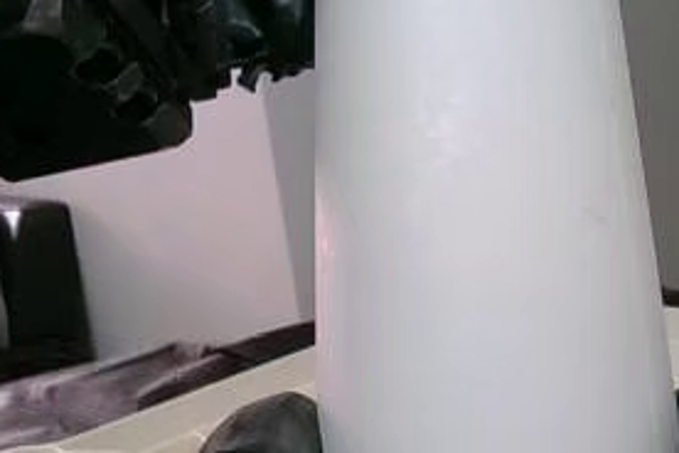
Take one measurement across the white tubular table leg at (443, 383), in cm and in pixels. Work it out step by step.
True span ≈ 3.1 cm
Edges: (321, 391), (670, 369)
Span in the image = √((670 − 321)² + (391 − 369)²) = 350 px
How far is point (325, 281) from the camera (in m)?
0.094
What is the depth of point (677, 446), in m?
0.086
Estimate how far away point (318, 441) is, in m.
0.089
